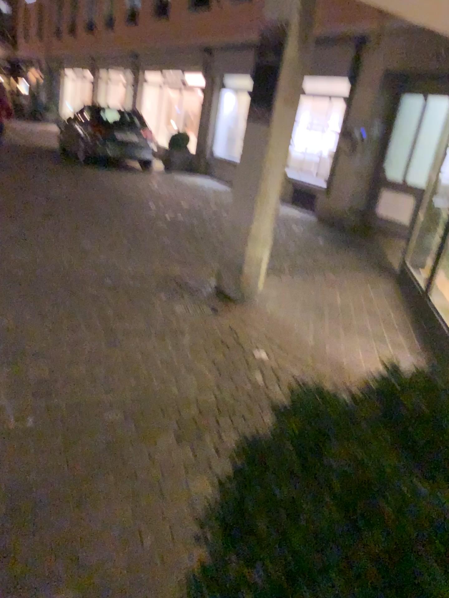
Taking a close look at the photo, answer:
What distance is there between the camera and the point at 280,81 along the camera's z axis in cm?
351

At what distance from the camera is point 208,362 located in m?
2.92

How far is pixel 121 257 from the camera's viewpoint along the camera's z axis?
4.70 metres

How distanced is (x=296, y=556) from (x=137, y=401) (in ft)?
6.05

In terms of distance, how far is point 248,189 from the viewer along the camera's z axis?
12.4ft

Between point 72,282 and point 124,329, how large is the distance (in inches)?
37.1

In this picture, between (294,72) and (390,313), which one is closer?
(294,72)

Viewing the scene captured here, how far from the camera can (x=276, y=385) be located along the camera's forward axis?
2775 mm

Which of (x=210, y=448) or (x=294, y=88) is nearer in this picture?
(x=210, y=448)

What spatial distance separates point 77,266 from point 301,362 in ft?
7.25

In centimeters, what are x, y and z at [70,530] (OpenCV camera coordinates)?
(-50, 78, 164)

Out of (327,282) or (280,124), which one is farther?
(327,282)

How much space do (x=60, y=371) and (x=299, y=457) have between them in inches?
79.3

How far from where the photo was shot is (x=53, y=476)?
1859 mm

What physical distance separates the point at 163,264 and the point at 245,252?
1.07m

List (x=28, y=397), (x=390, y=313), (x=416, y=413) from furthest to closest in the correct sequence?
(x=390, y=313) > (x=28, y=397) > (x=416, y=413)

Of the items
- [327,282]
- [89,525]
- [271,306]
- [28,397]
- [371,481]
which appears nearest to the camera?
[371,481]

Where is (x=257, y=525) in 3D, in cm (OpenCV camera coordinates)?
(5, 37, 79)

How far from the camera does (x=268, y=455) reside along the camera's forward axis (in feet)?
2.94

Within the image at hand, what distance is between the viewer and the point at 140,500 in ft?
5.92

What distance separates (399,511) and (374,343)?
3.06 m

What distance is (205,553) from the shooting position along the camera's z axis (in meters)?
1.38

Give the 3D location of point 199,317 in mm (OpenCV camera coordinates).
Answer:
(-177, 179, 3537)
